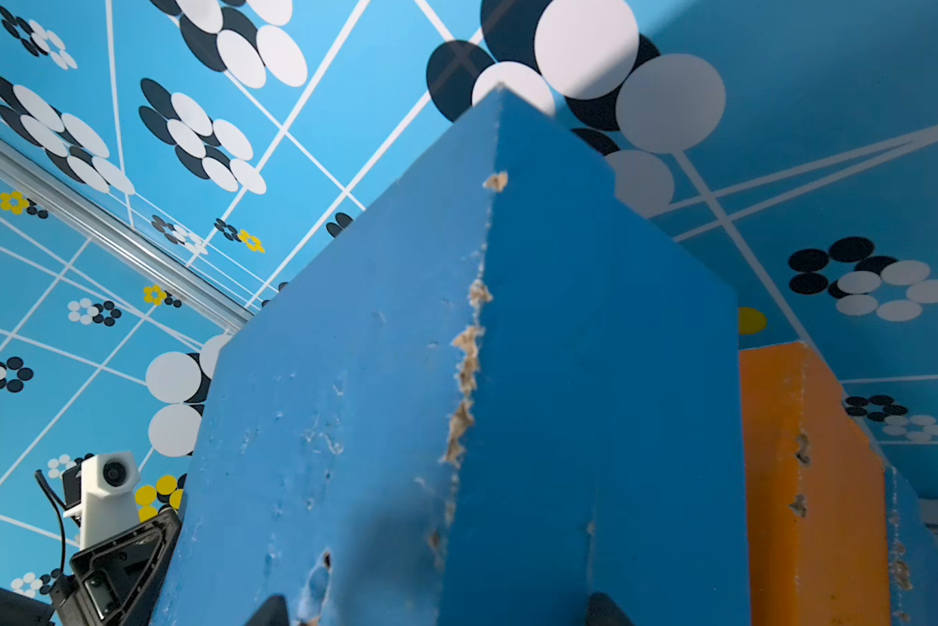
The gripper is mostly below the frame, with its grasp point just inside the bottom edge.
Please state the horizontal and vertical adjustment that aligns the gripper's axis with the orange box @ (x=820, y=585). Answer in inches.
right by 5.5 in / down by 2.1 in
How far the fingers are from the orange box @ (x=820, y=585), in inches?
6.2 in
